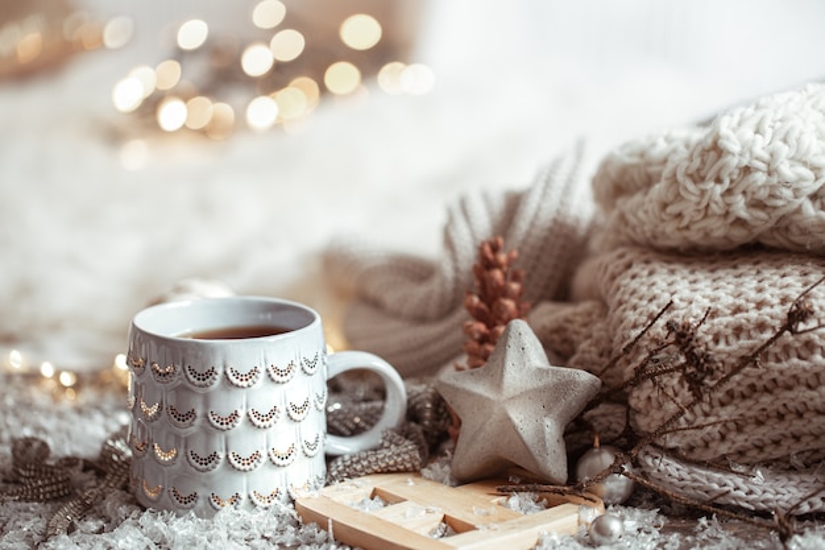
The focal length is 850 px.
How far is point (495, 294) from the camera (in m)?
0.68
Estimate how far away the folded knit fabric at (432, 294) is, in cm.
83.2
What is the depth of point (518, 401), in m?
0.57
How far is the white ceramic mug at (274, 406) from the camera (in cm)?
55.2
